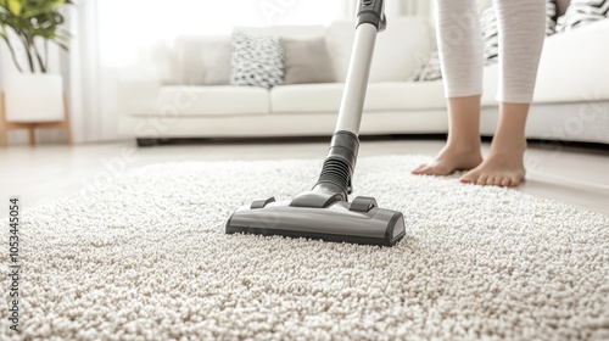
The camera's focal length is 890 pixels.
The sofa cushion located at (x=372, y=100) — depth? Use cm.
355.9

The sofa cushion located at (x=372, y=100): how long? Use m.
0.686

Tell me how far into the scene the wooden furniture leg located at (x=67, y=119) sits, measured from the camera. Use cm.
396.9

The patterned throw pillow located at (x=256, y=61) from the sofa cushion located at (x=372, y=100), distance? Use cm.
57.6

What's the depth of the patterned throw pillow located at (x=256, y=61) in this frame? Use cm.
382.2

